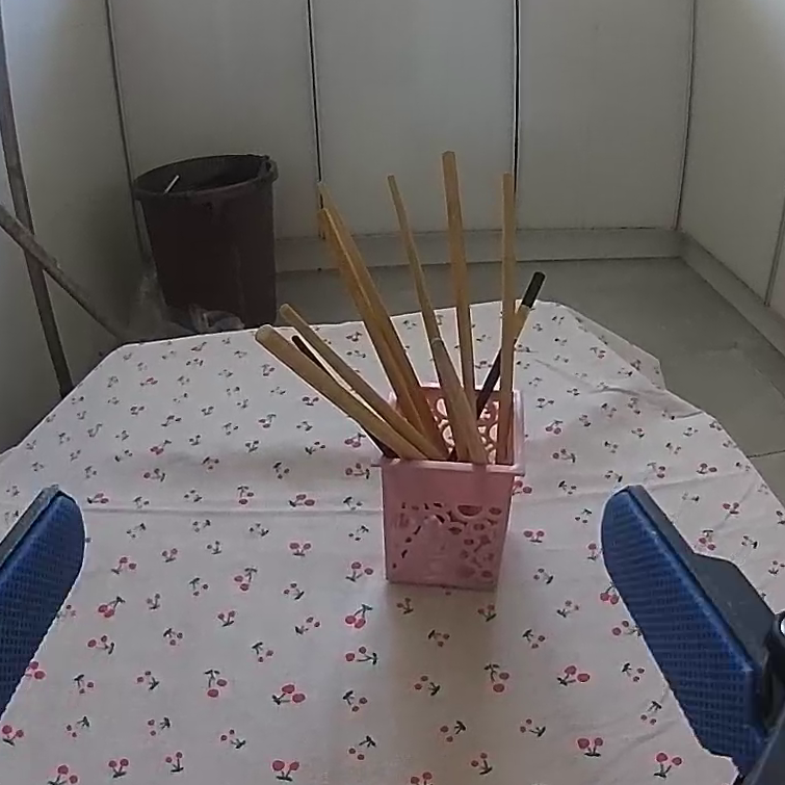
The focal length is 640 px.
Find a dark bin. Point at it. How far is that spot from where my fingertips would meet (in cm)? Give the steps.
Where the fingertips would meet: pixel (344, 486), depth ≈ 13.1 cm
Dark bin: pixel (210, 223), depth ≈ 102.6 cm
Forward = object depth - fingertip depth = 102.6 - 13.1 = 89.5 cm
Right of the fingertips ≈ -22.0 cm
Down from the fingertips ≈ -19.1 cm
Straight-line distance = sqrt(forward^2 + right^2 + down^2) = sqrt(89.5^2 + (-22.0)^2 + (-19.1)^2) = 94.1 cm
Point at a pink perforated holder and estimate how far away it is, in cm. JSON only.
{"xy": [441, 509], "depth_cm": 32.6}
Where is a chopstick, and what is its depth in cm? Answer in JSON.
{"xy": [407, 448], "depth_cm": 31.3}
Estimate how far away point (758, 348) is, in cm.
103.3
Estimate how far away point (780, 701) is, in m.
0.05
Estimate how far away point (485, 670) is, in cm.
30.4
